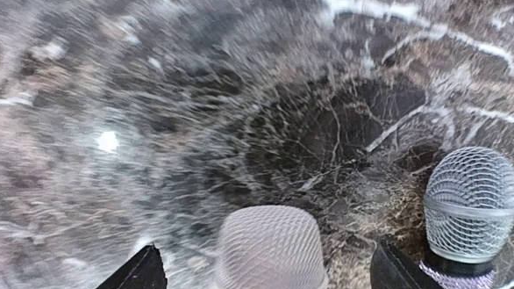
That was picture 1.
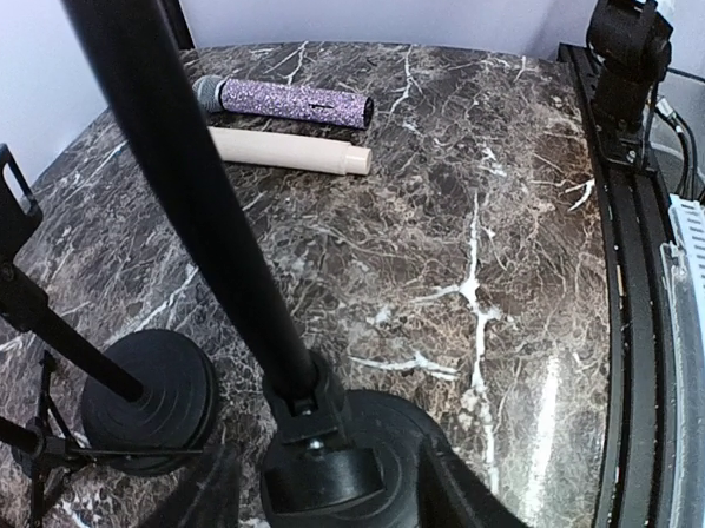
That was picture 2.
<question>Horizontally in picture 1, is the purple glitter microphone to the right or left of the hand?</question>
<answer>right</answer>
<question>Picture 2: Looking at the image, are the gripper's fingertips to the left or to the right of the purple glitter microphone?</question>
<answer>right</answer>
